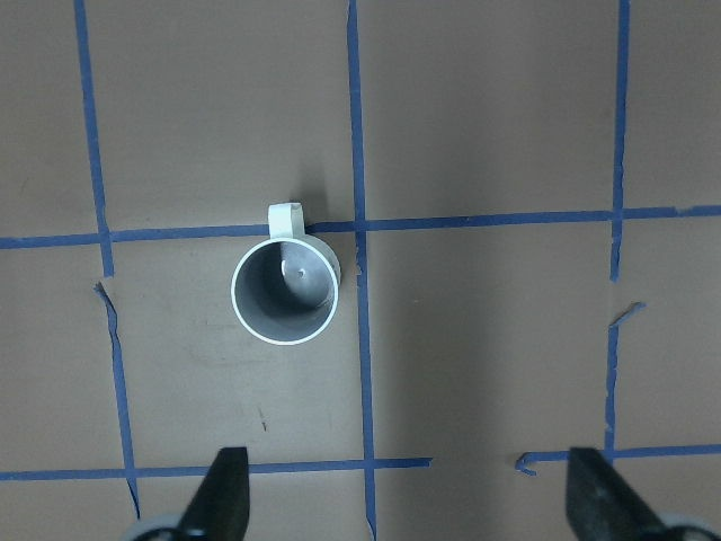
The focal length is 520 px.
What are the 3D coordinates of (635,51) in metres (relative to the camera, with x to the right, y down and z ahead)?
(0.243, -0.197, 0.464)

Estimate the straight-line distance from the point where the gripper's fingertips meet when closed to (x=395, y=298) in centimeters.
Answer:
34.0

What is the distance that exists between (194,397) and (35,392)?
156 millimetres

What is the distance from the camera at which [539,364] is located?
508mm

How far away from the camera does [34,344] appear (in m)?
0.504

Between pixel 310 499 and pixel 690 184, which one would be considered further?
pixel 310 499

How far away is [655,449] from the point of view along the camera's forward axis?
0.522 m

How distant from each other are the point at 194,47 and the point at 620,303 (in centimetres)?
45.8

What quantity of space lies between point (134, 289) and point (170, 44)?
0.739 ft

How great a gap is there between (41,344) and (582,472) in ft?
1.713

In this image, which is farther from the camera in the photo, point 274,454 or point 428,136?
point 274,454

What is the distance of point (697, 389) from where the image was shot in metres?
0.513

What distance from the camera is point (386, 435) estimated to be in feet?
1.703

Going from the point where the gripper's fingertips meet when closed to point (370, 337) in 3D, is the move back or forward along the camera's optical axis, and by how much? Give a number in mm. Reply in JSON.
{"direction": "forward", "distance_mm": 344}

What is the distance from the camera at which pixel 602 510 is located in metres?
0.124

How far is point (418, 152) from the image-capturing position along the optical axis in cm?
47.7

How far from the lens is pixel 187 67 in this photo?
46.5 centimetres

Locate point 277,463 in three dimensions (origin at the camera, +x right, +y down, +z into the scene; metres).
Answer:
(-0.086, 0.191, 0.523)

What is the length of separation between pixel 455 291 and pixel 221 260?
22.4 cm

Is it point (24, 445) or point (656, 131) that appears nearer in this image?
point (656, 131)

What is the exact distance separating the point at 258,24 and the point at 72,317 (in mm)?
324

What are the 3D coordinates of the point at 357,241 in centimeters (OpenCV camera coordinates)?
(-0.5, -2.9, 49.0)

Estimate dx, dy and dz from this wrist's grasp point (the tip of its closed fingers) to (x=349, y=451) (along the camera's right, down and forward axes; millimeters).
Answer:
(-26, 121, 361)

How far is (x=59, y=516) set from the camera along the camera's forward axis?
1.744 ft

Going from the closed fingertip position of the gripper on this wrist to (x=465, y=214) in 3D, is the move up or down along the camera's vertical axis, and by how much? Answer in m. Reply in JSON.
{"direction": "up", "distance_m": 0.111}
